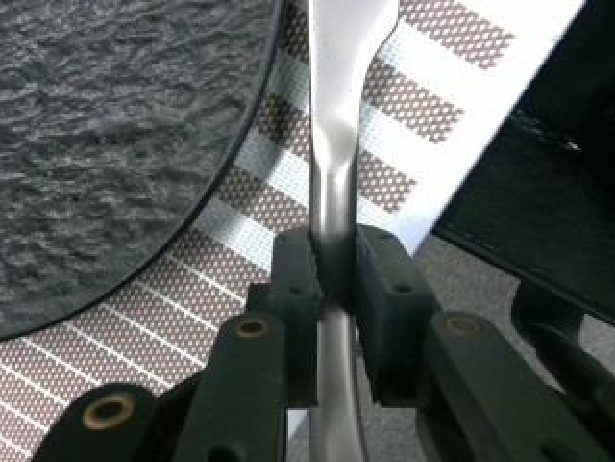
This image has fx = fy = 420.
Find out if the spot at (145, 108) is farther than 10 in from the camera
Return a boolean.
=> False
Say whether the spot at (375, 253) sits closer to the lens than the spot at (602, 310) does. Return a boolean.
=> True
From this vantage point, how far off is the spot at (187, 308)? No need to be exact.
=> Around 5 in.
